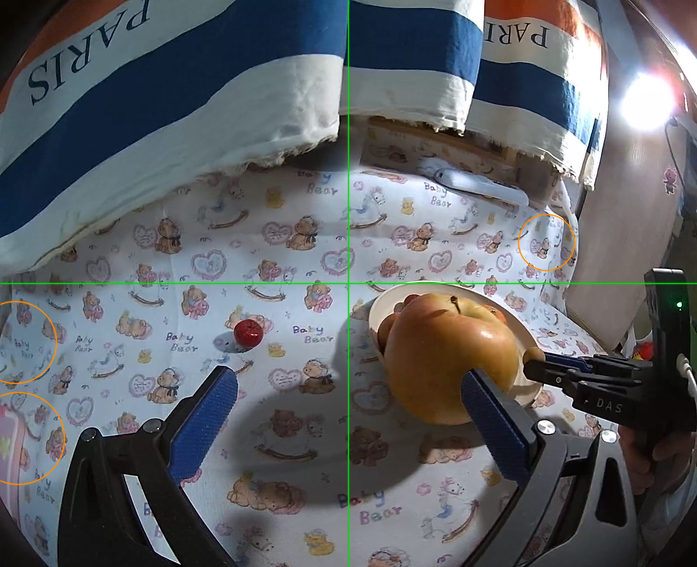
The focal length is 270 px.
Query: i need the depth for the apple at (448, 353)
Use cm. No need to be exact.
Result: 12 cm
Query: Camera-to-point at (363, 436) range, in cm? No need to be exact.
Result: 17 cm
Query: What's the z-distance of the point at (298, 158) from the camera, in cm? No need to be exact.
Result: 23 cm
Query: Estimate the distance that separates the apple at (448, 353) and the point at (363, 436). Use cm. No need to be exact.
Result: 10 cm
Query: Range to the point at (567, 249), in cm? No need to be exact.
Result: 38 cm
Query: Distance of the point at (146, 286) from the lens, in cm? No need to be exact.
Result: 22 cm
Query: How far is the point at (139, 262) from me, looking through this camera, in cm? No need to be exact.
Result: 20 cm
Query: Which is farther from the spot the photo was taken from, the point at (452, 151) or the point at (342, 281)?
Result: the point at (452, 151)
